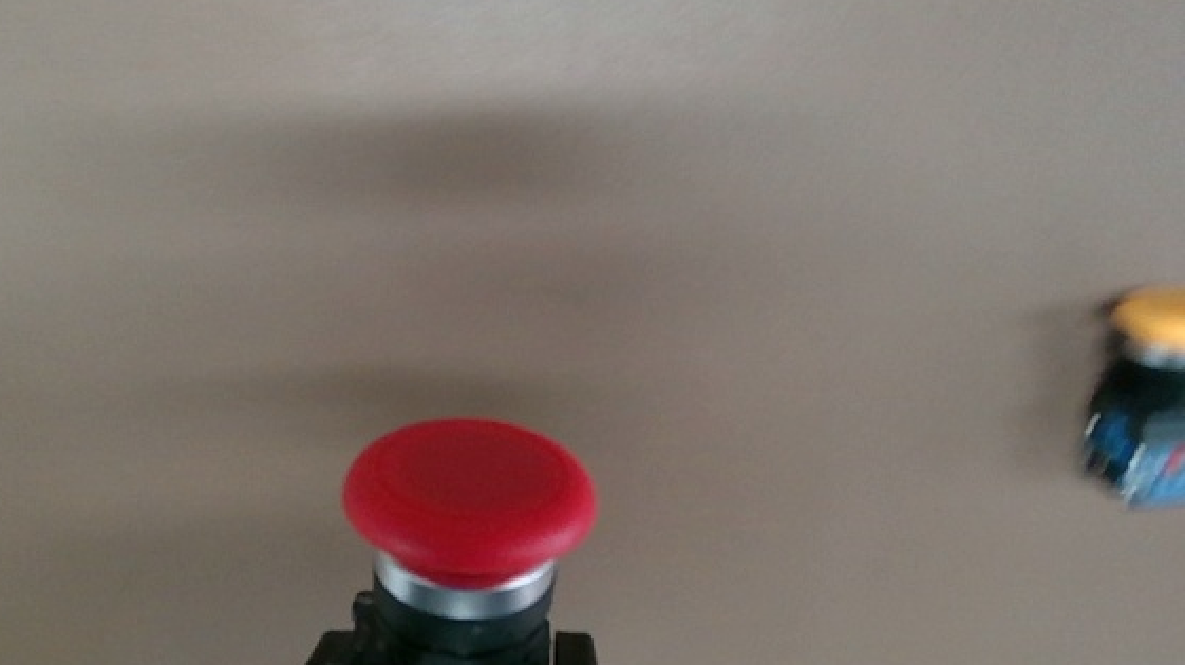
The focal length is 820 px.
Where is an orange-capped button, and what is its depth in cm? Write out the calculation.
Pixel: (1145, 416)
Edge pixels: (1133, 290), (1133, 505)
Size in the image = 505 - 290 = 215 px
True size: about 8.5 cm
Distance from the camera = focal length * true size / size in the image = 820 * 8.5 / 215 = 32.4 cm
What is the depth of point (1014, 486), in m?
0.35
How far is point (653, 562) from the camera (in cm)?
36.0
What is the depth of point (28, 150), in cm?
29.3
